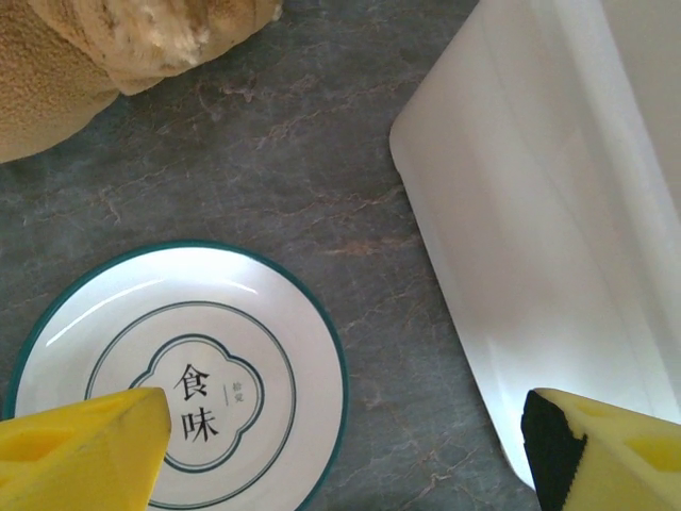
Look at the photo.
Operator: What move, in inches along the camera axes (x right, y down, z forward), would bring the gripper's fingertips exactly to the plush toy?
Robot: (-4.5, -4.8, 3.3)
